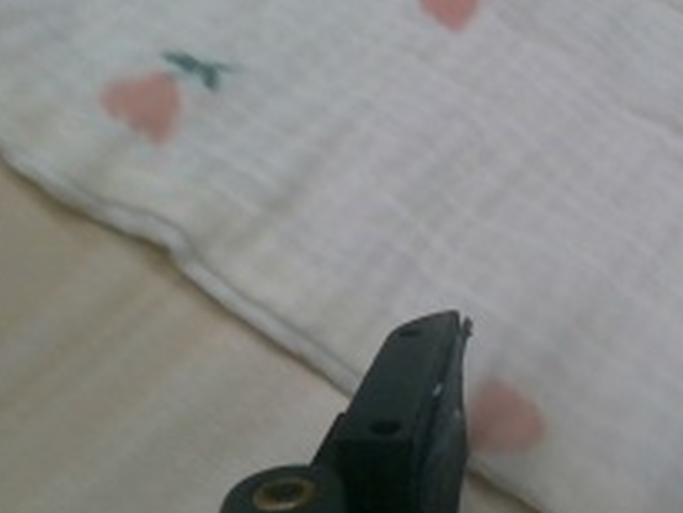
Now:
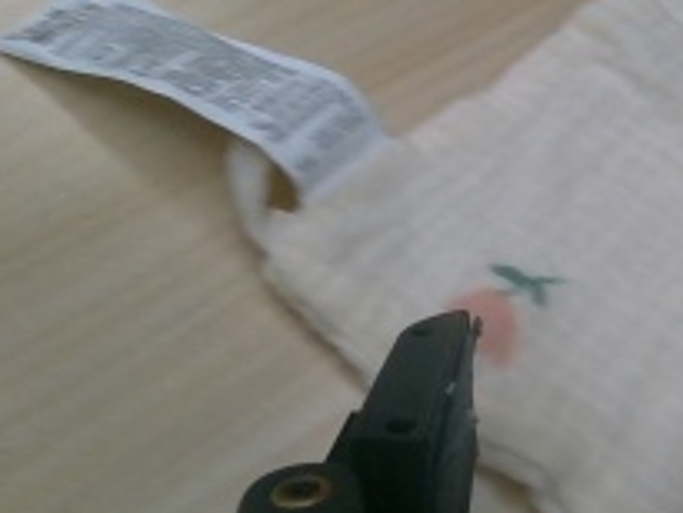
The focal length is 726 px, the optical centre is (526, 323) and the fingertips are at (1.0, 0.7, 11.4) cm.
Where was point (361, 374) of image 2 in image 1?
out of view
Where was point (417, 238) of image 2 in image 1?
[82, 26]
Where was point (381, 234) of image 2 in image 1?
[36, 19]
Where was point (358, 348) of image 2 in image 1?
out of view
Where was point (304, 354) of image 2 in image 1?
out of view
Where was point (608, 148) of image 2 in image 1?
out of view
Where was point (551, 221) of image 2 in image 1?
[240, 16]
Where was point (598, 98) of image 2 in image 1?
out of view
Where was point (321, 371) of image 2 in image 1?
out of view
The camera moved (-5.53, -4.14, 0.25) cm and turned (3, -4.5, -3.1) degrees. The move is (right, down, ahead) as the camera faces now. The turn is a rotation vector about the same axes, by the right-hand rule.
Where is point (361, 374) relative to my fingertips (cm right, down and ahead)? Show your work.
In image 1: out of view, so can't triangulate
Depth ≈ 14.3 cm
Right of the camera = (x - centre x) * depth / focal length = (361 - 526) * 14.3 / 726 = -3.2 cm
Down from the camera = (y - centre y) * depth / focal length = (374 - 323) * 14.3 / 726 = 1.0 cm
Offset = (right, down, depth) - fingertips = (-3.2, 1.0, 14.3) - (1.0, 0.7, 11.4) = (-4.2, 0.3, 2.9) cm
If I closed now, would that point be between the fingertips? no
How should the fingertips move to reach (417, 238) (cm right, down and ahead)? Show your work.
In image 1: (82, 26)
Lens distortion: small
Corrected for the turn = (82, 26) rotated by (-3, 4.5, 3.1) degrees = (179, 60)
Shift in x = 179 - 417 = -238 px
Pixels from centre = 179 - 526 = -347 px
Depth = (focal length * move right - pixels from centre * move ahead) / shift = (726 * (-5.53) - (-347) * 0.25) / (-238) = (-4014.78 - (-86.75)) / (-238) = -3928.03 / (-238) = 16.5 cm
Right of the camera = (x - centre x) * depth / focal length = (417 - 526) * 16.5 / 726 = -2.5 cm
Down from the camera = (y - centre y) * depth / focal length = (238 - 323) * 16.5 / 726 = -1.9 cm
Offset = (right, down, depth) - fingertips = (-2.5, -1.9, 16.5) - (1.0, 0.7, 11.4) = (-3.5, -2.6, 5.1) cm
If I closed now, would that point be between the fingertips? no
